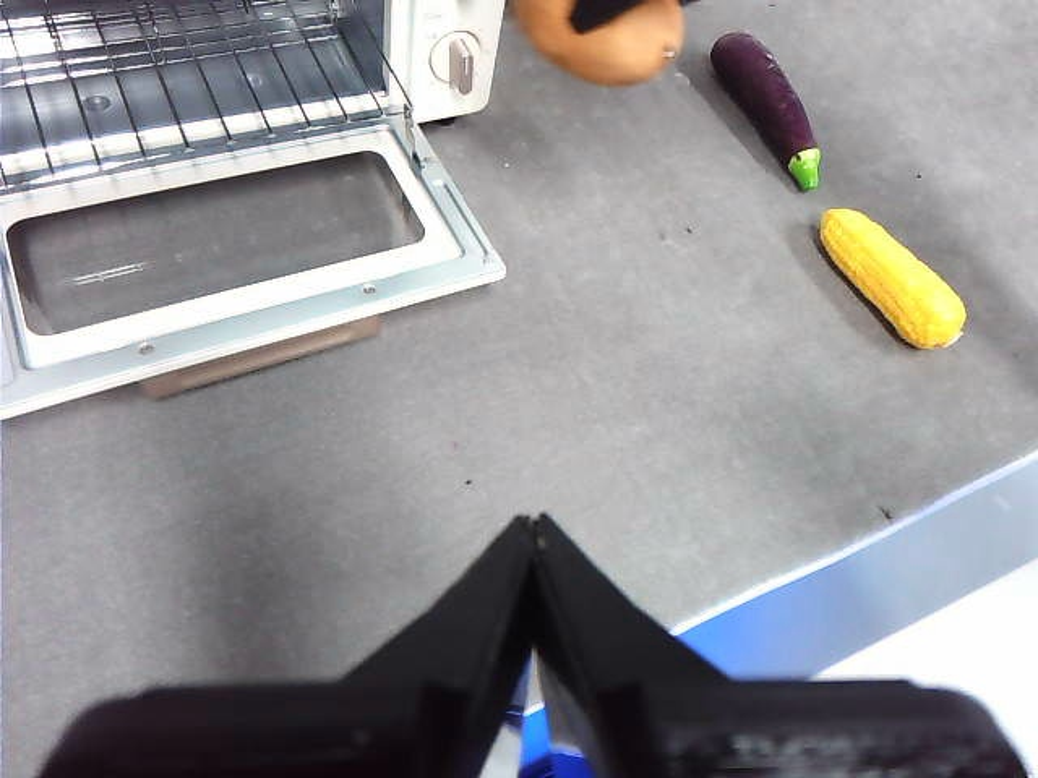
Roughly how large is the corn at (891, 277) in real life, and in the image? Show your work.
Actual size ≈ 13.6 cm
Opposite edges: (825, 212), (955, 341)
Size in the image = sqrt((955 - 825)^2 + (341 - 212)^2) = 183 px
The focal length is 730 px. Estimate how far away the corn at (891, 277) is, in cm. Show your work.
Distance from the camera = focal length * actual size / size in the image = 730 * 13.6 / 183 = 54.3 cm
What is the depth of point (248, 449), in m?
0.420
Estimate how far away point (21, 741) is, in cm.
33.3
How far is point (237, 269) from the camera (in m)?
0.475
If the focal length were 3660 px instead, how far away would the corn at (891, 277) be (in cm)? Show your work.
Distance from the camera = focal length * actual size / size in the image = 3660 * 13.6 / 183 = 272.0 cm
